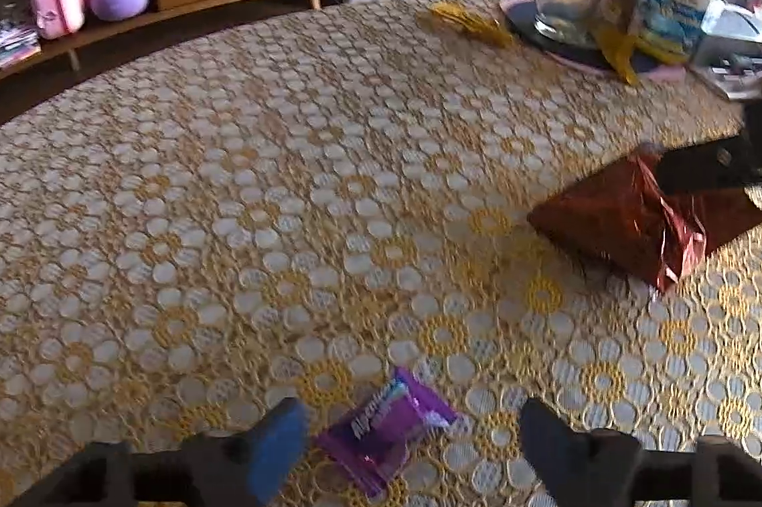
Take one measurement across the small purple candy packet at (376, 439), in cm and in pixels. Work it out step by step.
Real span: about 4.2 cm
Endpoints: (344, 471), (429, 388)
Span in the image = sqrt((429 - 344)^2 + (471 - 388)^2) = 119 px
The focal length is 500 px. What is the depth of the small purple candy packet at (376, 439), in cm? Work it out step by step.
Distance from the camera = focal length * real span / span in the image = 500 * 4.2 / 119 = 17.6 cm
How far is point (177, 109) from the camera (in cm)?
27.9
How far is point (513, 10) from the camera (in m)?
0.396
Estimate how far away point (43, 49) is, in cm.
100.3
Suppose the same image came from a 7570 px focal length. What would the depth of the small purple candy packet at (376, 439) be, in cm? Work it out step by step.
Distance from the camera = focal length * real span / span in the image = 7570 * 4.2 / 119 = 267.2 cm
